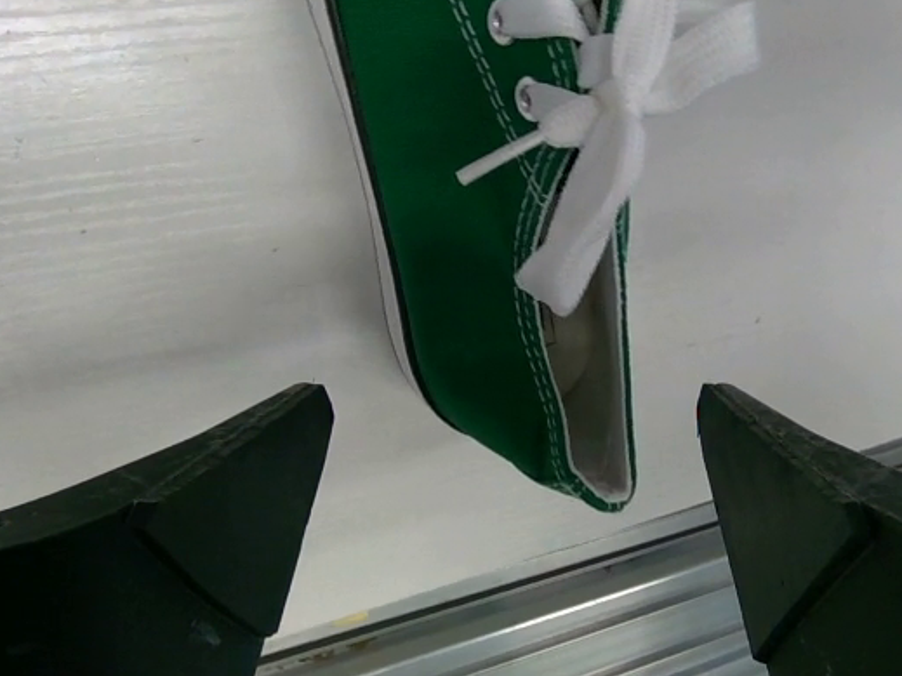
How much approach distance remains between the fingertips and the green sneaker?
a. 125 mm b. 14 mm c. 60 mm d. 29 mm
c
